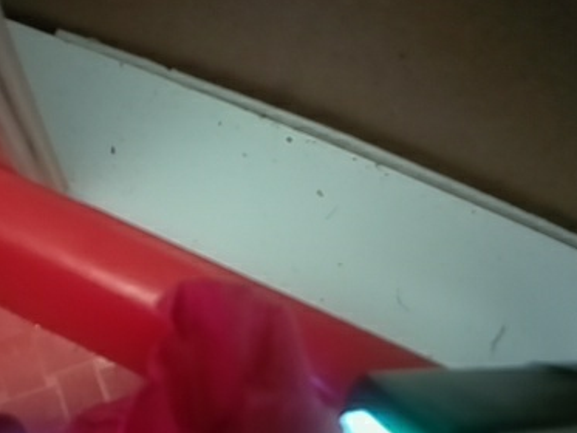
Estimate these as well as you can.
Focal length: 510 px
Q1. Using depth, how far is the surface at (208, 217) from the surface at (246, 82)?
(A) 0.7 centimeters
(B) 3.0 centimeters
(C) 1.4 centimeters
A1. (B) 3.0 centimeters

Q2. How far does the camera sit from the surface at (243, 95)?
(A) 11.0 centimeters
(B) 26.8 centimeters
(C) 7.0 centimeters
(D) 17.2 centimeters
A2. (A) 11.0 centimeters

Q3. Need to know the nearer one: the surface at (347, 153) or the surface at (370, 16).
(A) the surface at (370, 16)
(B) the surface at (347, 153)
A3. (A) the surface at (370, 16)

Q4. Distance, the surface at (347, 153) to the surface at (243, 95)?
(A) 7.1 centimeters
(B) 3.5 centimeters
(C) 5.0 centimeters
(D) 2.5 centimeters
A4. (D) 2.5 centimeters

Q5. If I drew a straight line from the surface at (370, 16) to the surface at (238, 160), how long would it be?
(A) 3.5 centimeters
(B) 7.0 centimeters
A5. (A) 3.5 centimeters

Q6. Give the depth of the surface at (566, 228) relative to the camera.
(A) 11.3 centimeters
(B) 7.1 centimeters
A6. (A) 11.3 centimeters

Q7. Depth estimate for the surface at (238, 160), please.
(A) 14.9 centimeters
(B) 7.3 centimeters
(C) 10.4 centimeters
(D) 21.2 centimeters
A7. (C) 10.4 centimeters

